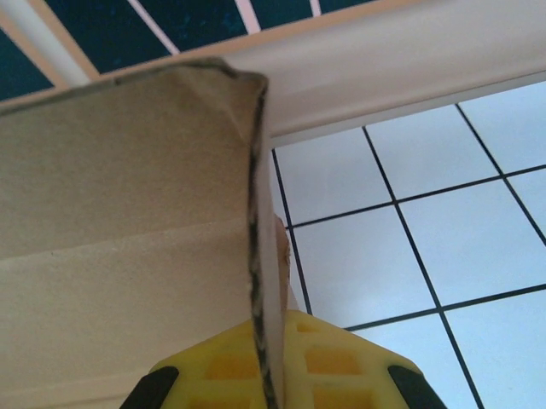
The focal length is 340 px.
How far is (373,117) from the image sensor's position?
14.34 inches

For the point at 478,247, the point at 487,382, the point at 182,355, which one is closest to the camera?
the point at 182,355

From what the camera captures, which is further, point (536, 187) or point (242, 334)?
point (536, 187)

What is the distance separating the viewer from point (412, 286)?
273 millimetres

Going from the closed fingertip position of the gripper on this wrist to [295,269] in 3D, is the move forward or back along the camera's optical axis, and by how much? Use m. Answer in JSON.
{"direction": "forward", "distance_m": 0.204}

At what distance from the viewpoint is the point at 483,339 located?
246 millimetres

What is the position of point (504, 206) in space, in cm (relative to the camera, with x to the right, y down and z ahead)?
(20.2, -0.1, 29.1)

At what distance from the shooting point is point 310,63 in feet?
1.056

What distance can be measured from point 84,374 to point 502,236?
0.340 meters

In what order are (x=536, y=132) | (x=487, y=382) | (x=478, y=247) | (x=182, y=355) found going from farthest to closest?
(x=536, y=132) > (x=478, y=247) > (x=487, y=382) > (x=182, y=355)

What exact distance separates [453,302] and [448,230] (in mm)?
63

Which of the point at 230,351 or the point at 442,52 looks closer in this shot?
the point at 230,351

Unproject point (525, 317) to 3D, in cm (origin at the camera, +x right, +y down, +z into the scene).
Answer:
(18.8, 8.1, 24.8)

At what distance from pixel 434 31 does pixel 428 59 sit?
0.029m

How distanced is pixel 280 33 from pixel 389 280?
0.232m

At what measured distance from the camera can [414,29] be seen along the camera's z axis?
12.12 inches

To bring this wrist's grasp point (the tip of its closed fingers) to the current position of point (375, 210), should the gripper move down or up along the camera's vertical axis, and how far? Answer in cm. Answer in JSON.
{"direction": "up", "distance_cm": 3.2}

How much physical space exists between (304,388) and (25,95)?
364 mm

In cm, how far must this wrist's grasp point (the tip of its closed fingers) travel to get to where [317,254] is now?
21.2

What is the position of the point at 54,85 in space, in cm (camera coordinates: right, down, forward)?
(-19.7, -11.1, 30.1)

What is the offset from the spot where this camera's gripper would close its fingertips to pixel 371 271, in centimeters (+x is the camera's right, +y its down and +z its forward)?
(8.2, 1.9, 19.2)

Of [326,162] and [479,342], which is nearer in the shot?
[479,342]

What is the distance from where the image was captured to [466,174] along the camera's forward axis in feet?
1.025

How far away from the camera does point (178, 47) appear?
289mm

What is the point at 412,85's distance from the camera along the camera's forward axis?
358 mm

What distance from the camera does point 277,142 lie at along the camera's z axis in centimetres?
37.3

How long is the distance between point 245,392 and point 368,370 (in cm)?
2.3
